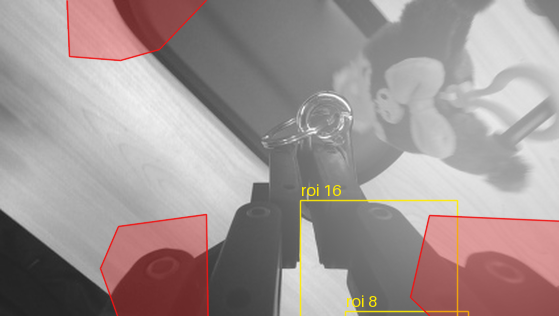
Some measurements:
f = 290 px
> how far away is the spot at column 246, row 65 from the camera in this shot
26.1cm
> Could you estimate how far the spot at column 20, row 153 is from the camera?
28.0cm
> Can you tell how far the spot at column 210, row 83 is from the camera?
26.5cm
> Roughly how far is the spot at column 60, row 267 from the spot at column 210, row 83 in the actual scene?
26.3cm
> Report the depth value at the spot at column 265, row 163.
28.1cm
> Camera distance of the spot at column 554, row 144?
27.8cm
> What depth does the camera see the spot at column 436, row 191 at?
28.7cm
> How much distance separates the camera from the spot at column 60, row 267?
31.2cm
